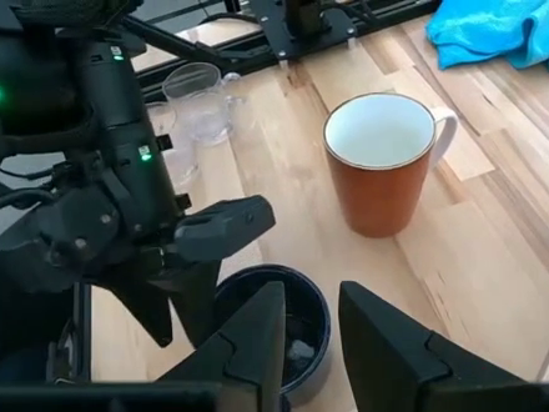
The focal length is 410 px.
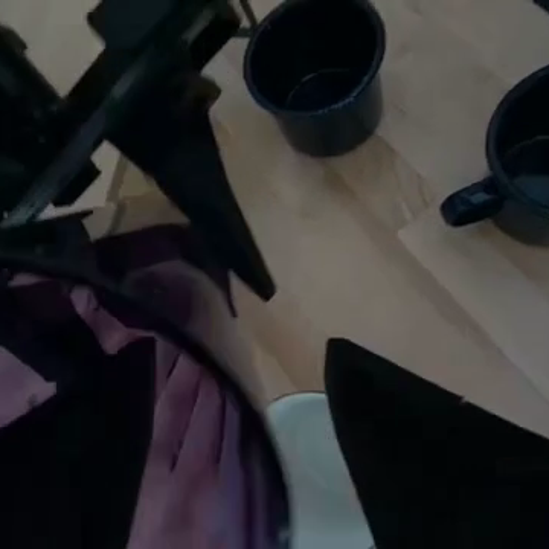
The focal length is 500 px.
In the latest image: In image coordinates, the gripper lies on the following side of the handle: left.
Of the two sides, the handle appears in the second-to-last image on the right.
